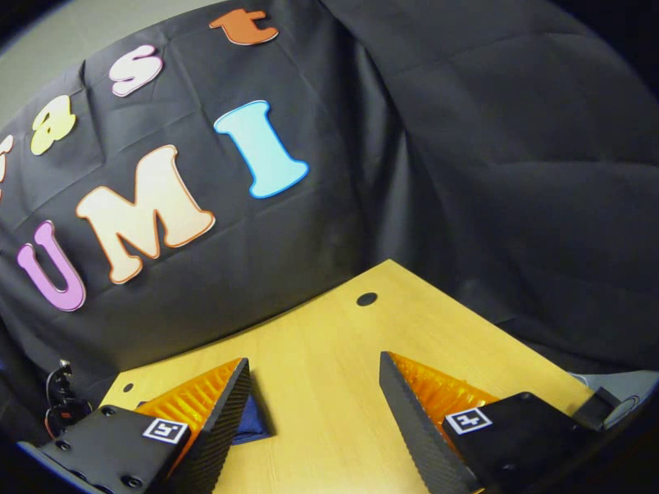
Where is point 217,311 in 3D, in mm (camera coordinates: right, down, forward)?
(-328, 218, 700)

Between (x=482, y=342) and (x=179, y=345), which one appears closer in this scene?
(x=482, y=342)

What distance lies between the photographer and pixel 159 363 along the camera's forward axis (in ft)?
2.284

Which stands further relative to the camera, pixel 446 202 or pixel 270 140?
pixel 446 202

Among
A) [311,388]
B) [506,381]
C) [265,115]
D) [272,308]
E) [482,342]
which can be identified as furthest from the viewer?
[272,308]

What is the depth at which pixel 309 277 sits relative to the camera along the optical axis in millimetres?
758

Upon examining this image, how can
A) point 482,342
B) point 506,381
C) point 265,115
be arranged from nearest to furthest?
point 506,381 → point 482,342 → point 265,115

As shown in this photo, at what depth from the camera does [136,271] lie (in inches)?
23.58

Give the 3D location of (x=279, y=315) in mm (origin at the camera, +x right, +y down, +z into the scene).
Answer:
(-147, 235, 751)

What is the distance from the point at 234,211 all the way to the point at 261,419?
0.560m

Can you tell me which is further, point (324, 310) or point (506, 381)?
point (324, 310)

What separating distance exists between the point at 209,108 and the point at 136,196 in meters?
0.344

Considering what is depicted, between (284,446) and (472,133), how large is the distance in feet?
2.912

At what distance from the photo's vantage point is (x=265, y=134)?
63.9 centimetres

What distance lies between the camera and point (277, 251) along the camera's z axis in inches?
27.92

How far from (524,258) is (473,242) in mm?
192

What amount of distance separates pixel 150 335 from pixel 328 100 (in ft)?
3.303

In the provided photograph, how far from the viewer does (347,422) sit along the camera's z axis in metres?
0.312

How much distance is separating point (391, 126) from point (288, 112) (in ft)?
1.085

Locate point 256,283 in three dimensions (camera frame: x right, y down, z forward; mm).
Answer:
(-206, 116, 711)

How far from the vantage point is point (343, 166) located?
71.6cm

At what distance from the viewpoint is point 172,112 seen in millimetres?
545

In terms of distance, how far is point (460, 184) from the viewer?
711 mm
